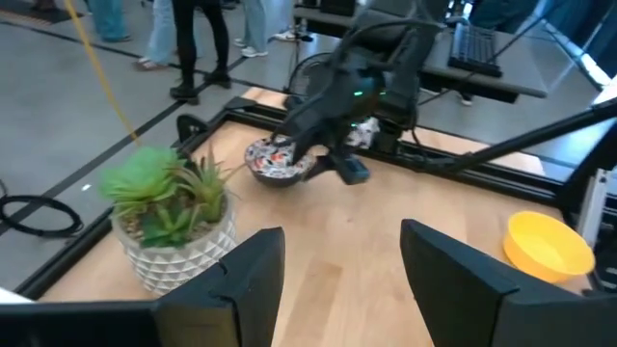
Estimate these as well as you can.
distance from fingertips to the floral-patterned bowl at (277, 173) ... 434 millimeters
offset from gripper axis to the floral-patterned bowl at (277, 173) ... left by 70 millimeters / down by 123 millimeters
